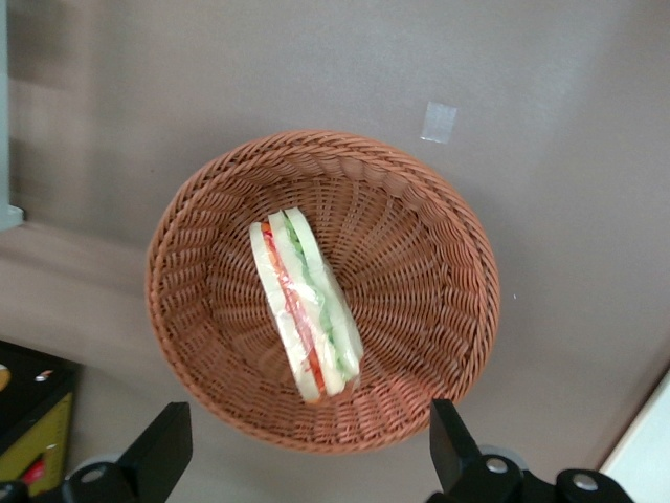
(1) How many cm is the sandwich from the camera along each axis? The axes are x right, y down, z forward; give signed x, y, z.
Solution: (-1.4, 5.1, 28.9)
